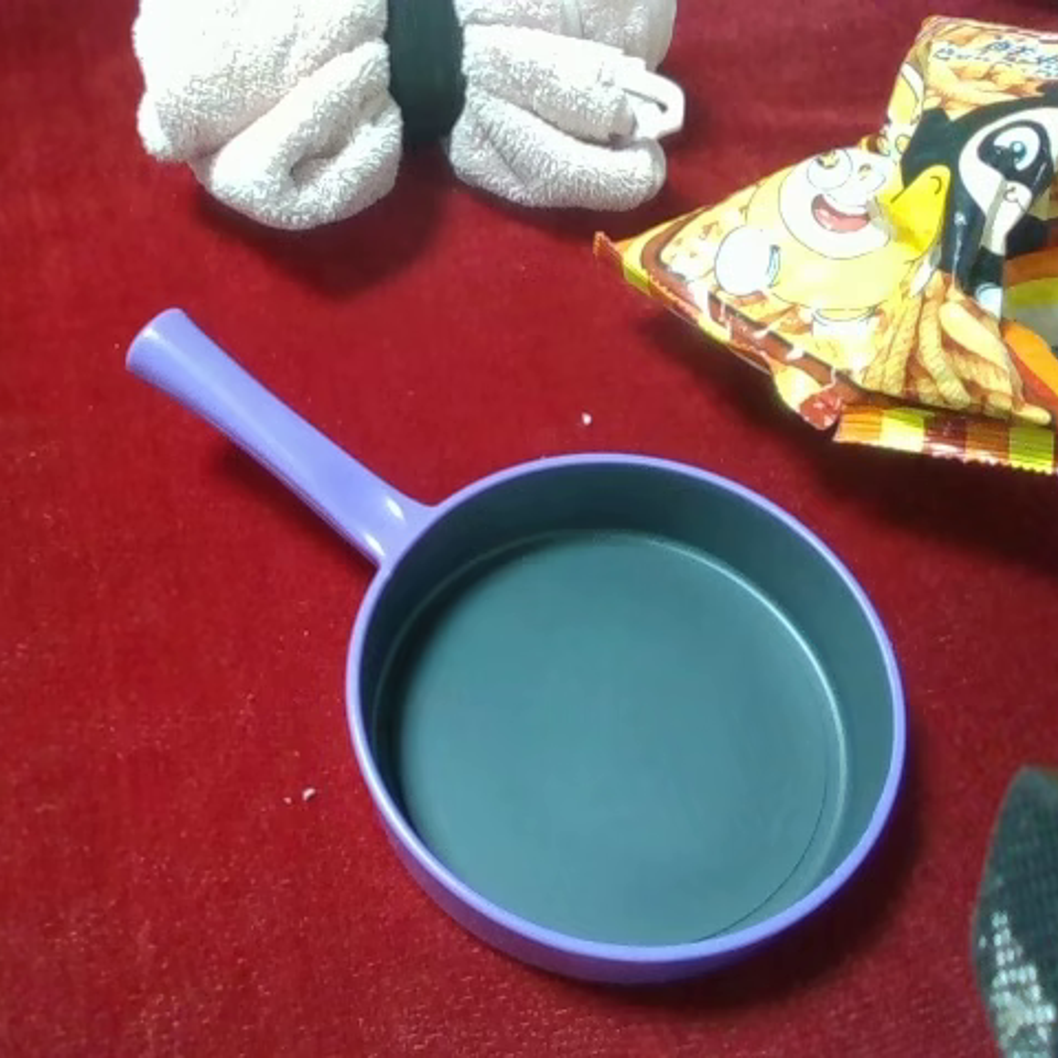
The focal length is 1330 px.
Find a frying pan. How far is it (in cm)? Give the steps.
Location: (629, 706)
Edge pixels: (346, 693), (728, 481)
Apparent span = sqrt((728 - 346)^2 + (693 - 481)^2) = 437 px
Physical span: about 12.7 cm
Depth = focal length * physical span / apparent span = 1330 * 12.7 / 437 = 38.7 cm
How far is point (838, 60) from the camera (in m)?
0.53
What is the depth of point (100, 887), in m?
0.36
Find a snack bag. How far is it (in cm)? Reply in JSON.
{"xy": [898, 274], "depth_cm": 39.3}
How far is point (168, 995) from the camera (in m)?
0.35
